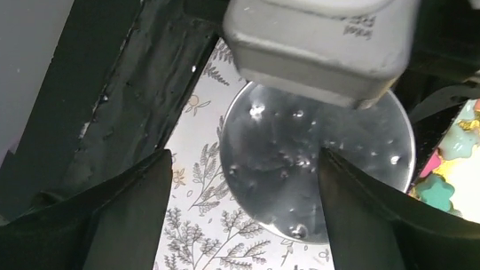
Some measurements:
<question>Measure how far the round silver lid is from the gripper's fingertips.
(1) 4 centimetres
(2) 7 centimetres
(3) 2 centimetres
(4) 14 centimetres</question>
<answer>3</answer>
